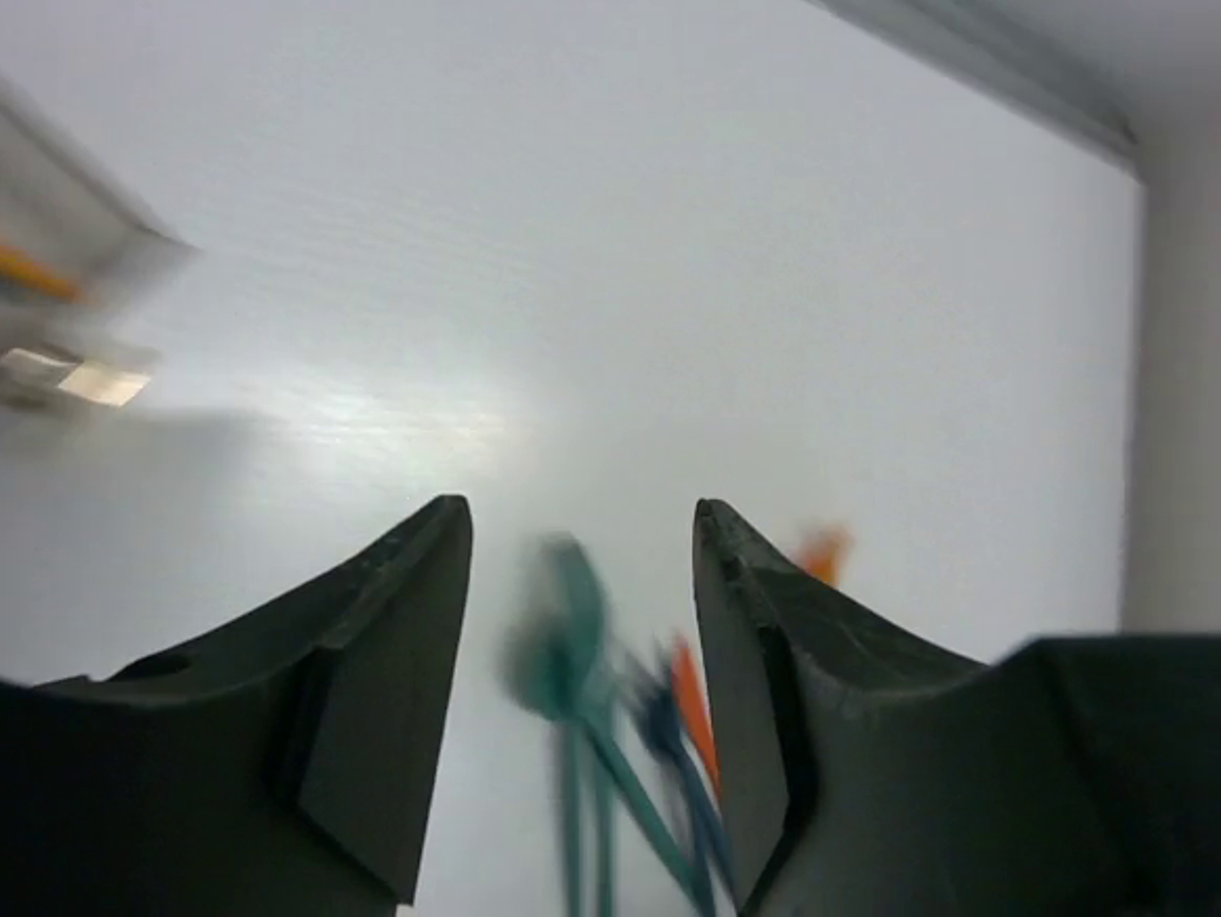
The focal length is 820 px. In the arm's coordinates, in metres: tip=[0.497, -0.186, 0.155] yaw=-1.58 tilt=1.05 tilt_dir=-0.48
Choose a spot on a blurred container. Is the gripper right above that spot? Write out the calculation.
Blurred container: at (38, 246)
Going straight down, the gripper lands at: (314, 476)
Error right in the image ≈ -0.075 m
Error up in the image ≈ 0.066 m
Image right, in the arm's axes = (cos(yaw), sin(yaw)) = (cos(-1.58), sin(-1.58)) = (-0.009, -1.000)
Image up, in the arm's axes = (-sin(yaw), cos(yaw)) = (1.000, -0.009)
Move = error right × image right + error up × image up = -0.075 × (-0.009, -1.000) + 0.066 × (1.000, -0.009) = (0.067, 0.074) m
Goal = tip + move = (0.497, -0.186) + (0.067, 0.074) = (0.564, -0.112) m
Length of the move = √(0.067² + 0.074²) = 0.100 m
Lined up (within 0.02 m)? 0.100 ≥ 0.02, so no
